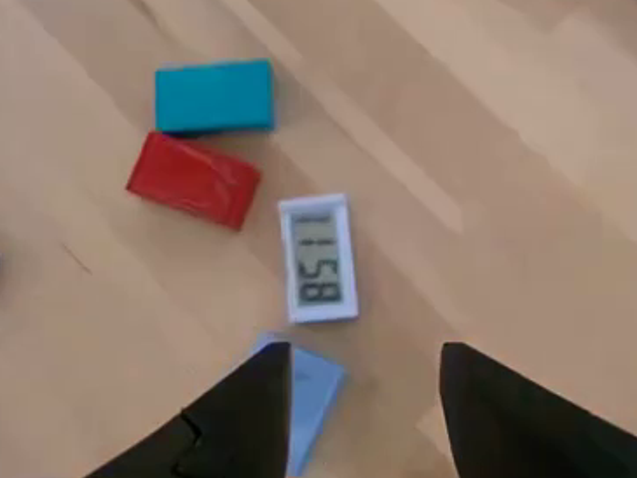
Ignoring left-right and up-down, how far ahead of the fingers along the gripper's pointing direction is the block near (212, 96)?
21.4 cm.

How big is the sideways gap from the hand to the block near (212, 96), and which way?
6.8 cm to the left.

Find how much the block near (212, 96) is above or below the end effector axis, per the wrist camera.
3.6 cm up.

